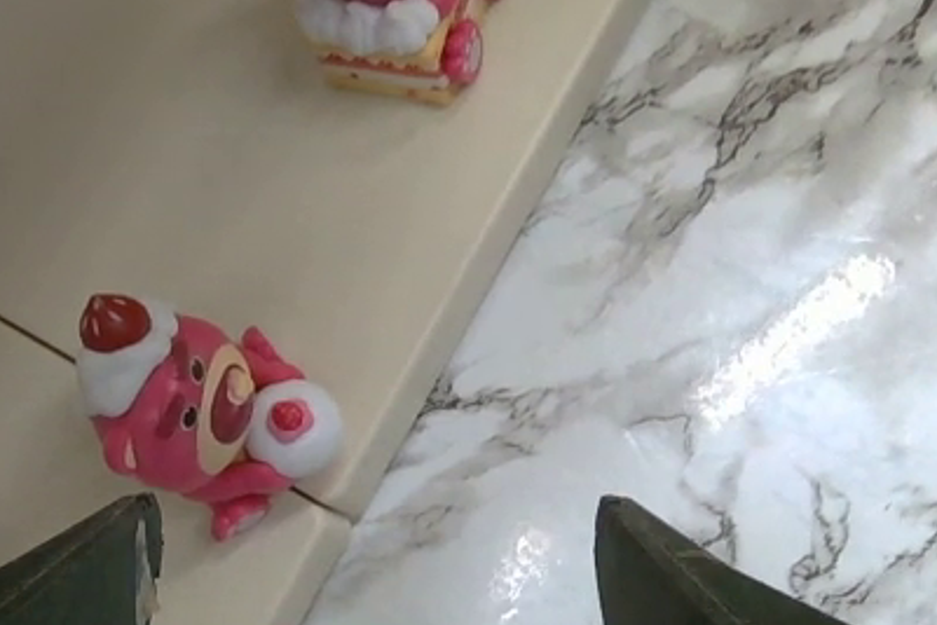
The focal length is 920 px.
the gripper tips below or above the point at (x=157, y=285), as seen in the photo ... below
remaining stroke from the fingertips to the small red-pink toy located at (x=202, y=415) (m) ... 0.04
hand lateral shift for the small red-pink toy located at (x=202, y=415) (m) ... 0.04 left
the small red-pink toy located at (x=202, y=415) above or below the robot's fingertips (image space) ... above
